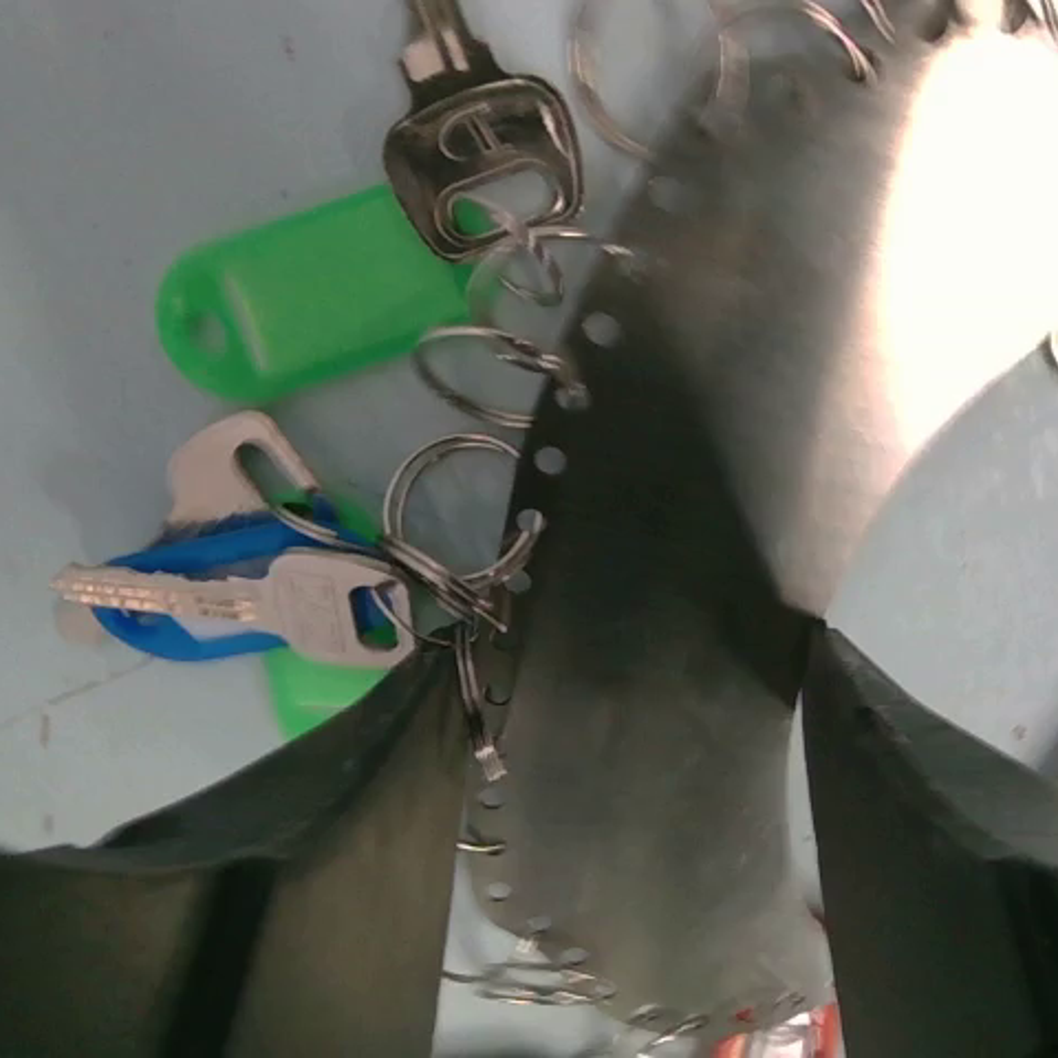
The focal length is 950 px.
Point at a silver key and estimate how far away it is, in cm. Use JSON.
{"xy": [287, 605], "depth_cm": 14.6}
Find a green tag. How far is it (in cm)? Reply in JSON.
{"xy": [300, 298], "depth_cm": 13.2}
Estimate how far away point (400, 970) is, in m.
0.098
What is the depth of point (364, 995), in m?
0.086
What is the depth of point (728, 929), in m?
0.171
